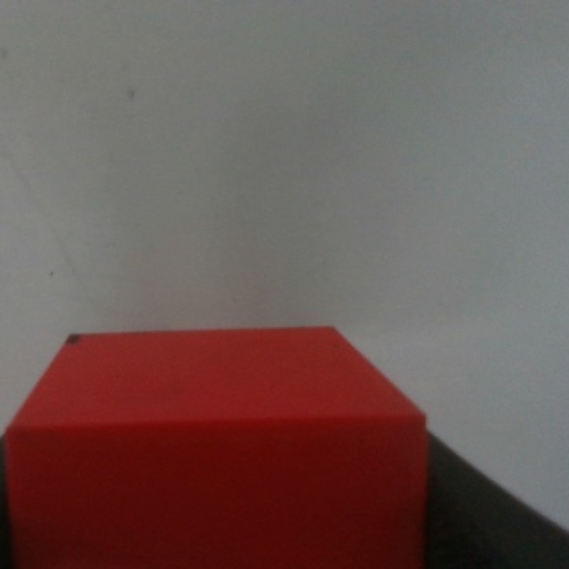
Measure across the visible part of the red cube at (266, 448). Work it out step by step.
Actual size: about 5.7 cm
Edge pixels: (7, 448), (427, 448)
Size in pixels = 427 - 7 = 420 px
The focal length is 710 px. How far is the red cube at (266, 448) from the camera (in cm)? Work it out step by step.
Depth = focal length * actual size / size in pixels = 710 * 5.7 / 420 = 9.6 cm
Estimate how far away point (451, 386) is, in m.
0.186
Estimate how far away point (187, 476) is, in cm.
9.7
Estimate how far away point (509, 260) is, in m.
0.184
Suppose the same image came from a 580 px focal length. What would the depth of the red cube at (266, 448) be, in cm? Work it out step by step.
Depth = focal length * actual size / size in pixels = 580 * 5.7 / 420 = 7.9 cm
